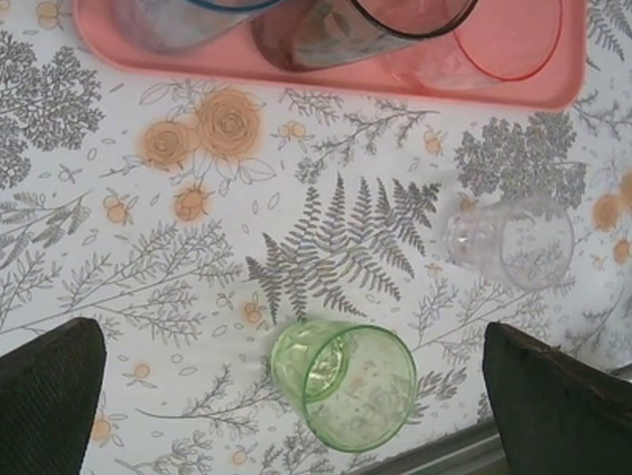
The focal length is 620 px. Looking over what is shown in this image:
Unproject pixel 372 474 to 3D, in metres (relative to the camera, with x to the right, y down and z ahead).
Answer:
(0.041, 0.172, 0.445)

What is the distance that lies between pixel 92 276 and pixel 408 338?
0.23m

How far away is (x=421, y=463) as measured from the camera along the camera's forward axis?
0.46m

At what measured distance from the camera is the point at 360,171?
1.419 feet

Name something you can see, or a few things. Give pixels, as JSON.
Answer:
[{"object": "green glass", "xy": [347, 384]}]

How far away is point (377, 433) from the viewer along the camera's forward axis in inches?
14.18

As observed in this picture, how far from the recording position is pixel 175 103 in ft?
1.24

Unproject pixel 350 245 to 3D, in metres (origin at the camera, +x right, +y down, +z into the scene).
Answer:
(0.024, 0.006, 0.431)

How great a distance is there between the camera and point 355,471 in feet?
1.44

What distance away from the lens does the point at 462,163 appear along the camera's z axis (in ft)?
1.54

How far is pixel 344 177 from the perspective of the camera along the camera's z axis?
16.82 inches

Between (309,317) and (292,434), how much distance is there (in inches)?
3.18

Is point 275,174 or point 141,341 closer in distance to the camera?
point 141,341

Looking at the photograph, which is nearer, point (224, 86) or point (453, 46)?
point (224, 86)

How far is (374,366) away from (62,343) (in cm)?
27.9

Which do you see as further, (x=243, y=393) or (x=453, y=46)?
(x=453, y=46)

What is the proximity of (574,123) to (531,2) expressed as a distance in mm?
102

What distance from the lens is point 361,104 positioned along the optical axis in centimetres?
43.1
